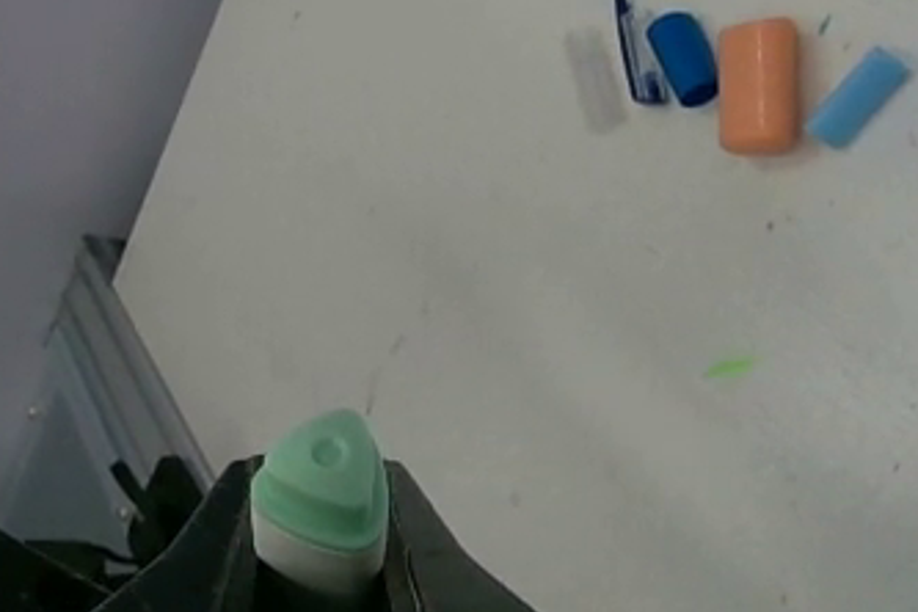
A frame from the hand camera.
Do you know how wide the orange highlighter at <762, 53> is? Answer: 2.2 centimetres
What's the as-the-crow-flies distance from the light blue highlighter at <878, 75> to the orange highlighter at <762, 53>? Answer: 3.4 centimetres
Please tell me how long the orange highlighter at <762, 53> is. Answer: 4.1 centimetres
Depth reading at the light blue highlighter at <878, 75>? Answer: 30.8 centimetres
